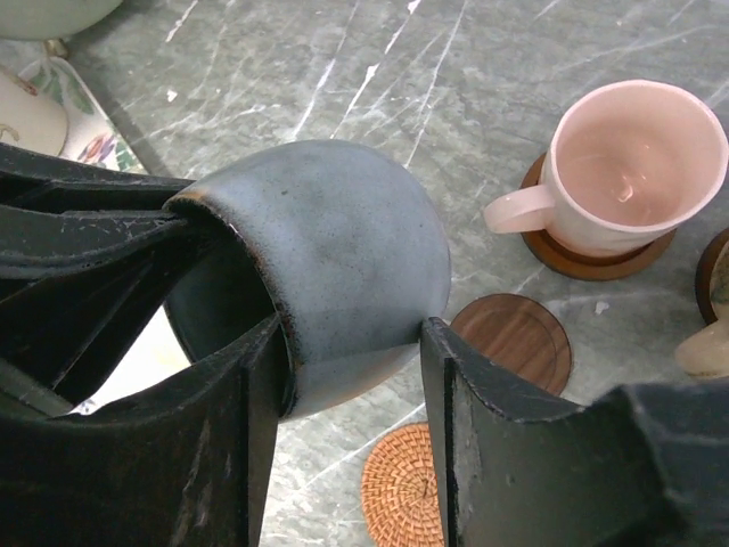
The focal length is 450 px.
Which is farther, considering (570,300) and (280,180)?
(570,300)

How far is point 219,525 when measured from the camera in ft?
0.26

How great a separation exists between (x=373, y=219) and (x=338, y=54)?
13.21 inches

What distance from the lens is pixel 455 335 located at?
0.400 feet

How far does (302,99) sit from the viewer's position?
41.1 cm

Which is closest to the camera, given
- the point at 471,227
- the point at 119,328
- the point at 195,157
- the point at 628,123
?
the point at 119,328

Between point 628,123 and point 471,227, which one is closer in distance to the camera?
point 628,123

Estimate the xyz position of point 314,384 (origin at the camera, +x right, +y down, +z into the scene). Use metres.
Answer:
(-0.017, 0.033, 0.128)

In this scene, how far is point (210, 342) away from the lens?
0.18 m

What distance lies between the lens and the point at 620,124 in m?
0.27

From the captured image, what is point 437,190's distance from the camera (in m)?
0.36

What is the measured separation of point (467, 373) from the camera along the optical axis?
3.63 inches

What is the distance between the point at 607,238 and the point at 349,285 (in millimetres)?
194

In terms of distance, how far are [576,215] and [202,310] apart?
20.0 centimetres

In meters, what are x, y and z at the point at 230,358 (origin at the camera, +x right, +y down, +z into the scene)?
(-0.033, 0.020, 0.103)

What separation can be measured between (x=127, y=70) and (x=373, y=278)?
1.566ft

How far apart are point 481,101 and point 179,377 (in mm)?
348

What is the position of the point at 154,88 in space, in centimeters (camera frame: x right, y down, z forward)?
(-22.4, -18.7, 45.5)

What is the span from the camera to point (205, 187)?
0.433 ft

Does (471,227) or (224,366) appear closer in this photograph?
(224,366)

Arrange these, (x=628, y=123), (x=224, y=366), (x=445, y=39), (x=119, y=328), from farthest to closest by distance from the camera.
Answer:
(x=445, y=39)
(x=628, y=123)
(x=119, y=328)
(x=224, y=366)

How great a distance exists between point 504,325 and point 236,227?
0.25 metres

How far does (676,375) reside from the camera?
302 millimetres
